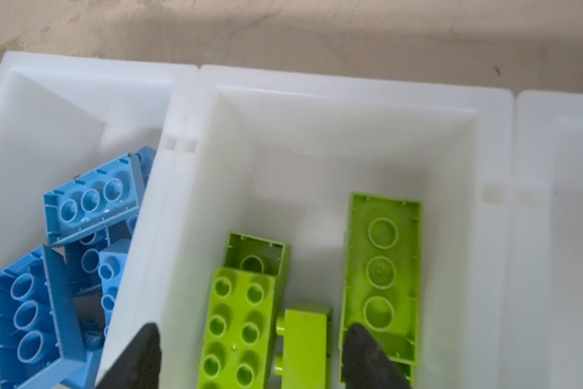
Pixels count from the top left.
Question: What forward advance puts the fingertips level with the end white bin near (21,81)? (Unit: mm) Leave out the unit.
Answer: 128

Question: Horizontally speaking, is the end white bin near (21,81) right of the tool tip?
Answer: No

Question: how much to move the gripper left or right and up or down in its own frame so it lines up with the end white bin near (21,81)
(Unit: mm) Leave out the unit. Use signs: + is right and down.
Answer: (-125, -36)

